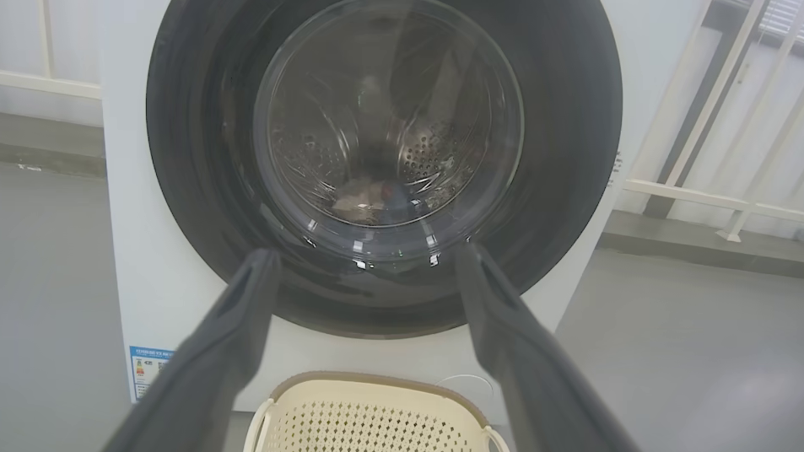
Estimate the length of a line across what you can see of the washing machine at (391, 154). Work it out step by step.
Physical size ~ 60.5 cm
Opposite edges: (106, 154), (635, 154)
Apparent size = 635 - 106 = 529 px
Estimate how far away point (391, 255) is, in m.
0.52
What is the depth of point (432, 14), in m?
0.40
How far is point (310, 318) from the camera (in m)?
0.51
